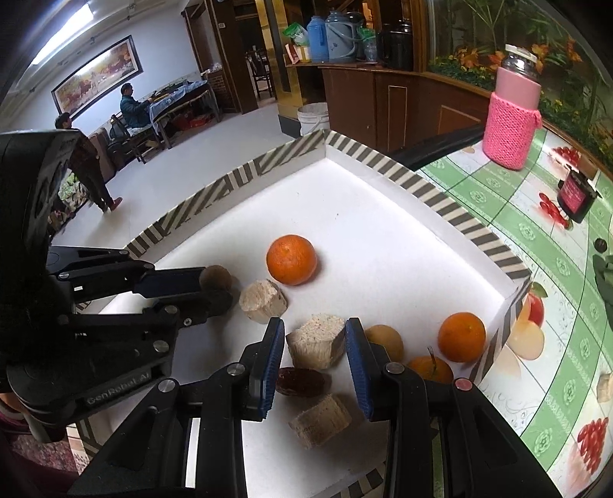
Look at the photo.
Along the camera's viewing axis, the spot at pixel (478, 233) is 0.13 m out.
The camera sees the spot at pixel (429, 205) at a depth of 0.16 m.
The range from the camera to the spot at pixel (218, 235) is 0.19 m.
